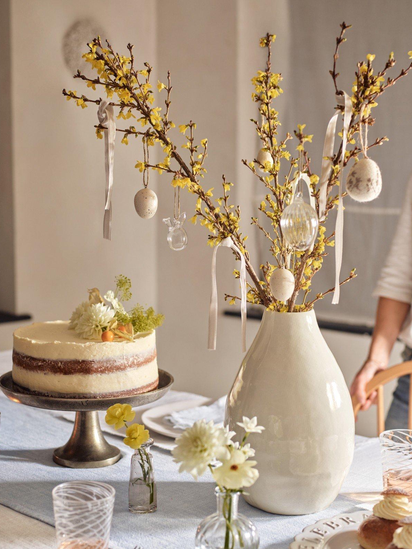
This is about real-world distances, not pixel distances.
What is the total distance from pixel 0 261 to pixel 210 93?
4.37 feet

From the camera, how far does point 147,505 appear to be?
1.00 metres

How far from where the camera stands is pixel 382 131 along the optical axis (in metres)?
2.74

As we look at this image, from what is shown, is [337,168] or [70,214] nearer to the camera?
[337,168]

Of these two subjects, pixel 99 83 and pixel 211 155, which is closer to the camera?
pixel 99 83

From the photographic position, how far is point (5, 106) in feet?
9.33

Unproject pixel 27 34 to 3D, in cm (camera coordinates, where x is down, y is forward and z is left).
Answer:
(-105, 285, 78)

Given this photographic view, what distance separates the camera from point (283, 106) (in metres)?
3.08

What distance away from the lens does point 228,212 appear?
101 cm

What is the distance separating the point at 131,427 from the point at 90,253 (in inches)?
91.6

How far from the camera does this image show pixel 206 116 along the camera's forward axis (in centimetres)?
332

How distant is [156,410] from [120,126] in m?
2.00

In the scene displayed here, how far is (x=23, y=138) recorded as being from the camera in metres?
2.86

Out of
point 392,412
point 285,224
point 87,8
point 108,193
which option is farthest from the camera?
point 87,8

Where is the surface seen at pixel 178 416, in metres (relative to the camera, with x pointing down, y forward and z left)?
(0.31, 1.40, 0.06)

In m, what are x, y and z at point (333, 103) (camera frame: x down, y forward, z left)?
(-0.79, 2.98, -0.58)

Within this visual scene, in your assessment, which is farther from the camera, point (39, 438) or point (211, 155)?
point (211, 155)

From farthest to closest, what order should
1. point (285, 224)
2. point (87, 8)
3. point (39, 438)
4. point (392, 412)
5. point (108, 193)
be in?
point (87, 8), point (392, 412), point (39, 438), point (108, 193), point (285, 224)

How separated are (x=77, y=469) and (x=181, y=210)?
2485 millimetres

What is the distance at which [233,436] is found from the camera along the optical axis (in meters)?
0.98

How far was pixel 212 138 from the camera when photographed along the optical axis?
3313mm

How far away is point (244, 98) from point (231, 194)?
47cm

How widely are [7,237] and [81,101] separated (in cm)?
209
